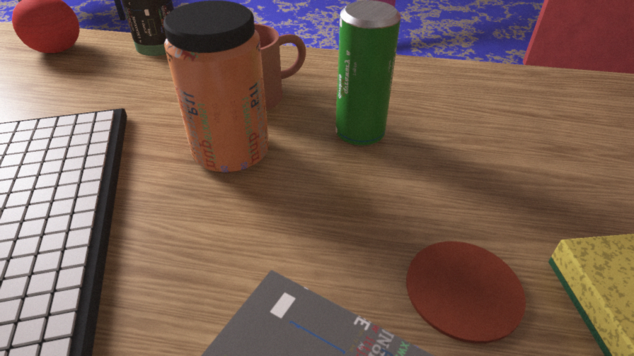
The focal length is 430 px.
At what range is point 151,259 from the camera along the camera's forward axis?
346 millimetres

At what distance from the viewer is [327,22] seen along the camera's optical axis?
2.128 metres

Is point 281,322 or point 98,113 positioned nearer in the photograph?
point 281,322

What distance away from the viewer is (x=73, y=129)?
1.474 ft

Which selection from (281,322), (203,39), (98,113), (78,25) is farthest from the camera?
(78,25)

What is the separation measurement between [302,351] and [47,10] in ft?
1.806

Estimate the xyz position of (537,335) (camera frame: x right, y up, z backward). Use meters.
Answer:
(0.152, -0.109, -0.301)

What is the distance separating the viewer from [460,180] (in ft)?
1.363

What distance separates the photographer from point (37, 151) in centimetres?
41.8

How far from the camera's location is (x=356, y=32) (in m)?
0.368

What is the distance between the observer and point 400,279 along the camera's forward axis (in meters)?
0.333

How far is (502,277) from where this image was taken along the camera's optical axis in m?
0.330

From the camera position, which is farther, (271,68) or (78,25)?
(78,25)

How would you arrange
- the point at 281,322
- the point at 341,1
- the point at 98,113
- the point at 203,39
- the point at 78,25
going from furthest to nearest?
the point at 341,1
the point at 78,25
the point at 98,113
the point at 203,39
the point at 281,322

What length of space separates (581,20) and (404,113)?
1.550 metres

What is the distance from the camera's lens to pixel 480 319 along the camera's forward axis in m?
0.305

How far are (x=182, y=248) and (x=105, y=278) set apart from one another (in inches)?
2.35

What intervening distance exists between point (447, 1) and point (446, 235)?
2.277m

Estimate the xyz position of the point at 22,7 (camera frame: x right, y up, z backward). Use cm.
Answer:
(-37.4, 21.7, -55.1)

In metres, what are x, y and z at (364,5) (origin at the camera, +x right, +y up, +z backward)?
(0.042, 0.154, -0.386)

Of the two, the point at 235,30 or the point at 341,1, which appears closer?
the point at 235,30

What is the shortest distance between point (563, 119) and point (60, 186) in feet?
1.711

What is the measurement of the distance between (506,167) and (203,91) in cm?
29.6
